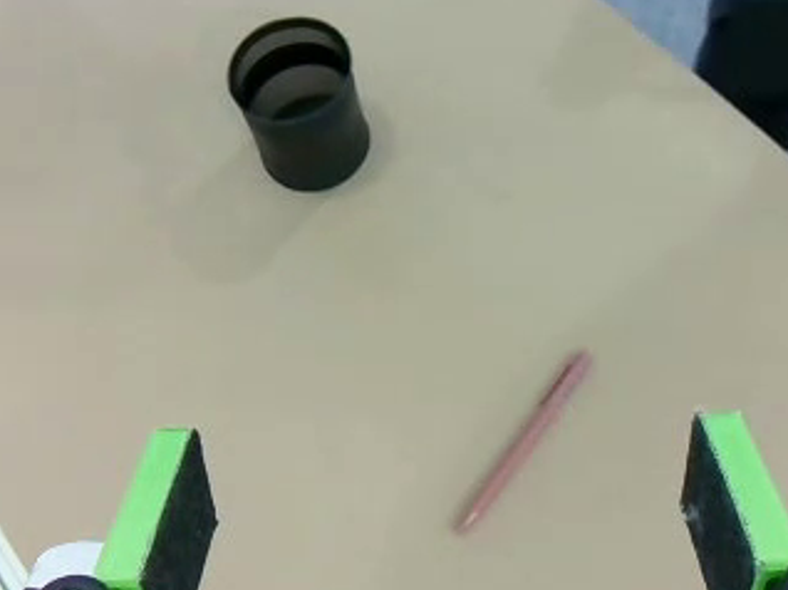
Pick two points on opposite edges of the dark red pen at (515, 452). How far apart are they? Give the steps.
Actual size ~ 14.0 cm
Edges: (459, 534), (585, 354)
Apparent size = sqrt((585 - 459)**2 + (534 - 354)**2) = 220 px
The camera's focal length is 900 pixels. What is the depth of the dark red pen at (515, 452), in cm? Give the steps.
Depth = focal length * actual size / apparent size = 900 * 14.0 / 220 = 57.3 cm
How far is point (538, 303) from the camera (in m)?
0.592
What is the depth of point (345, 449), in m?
0.555
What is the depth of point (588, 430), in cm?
55.1
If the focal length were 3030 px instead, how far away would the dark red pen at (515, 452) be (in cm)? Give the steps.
Depth = focal length * actual size / apparent size = 3030 * 14.0 / 220 = 192.8 cm
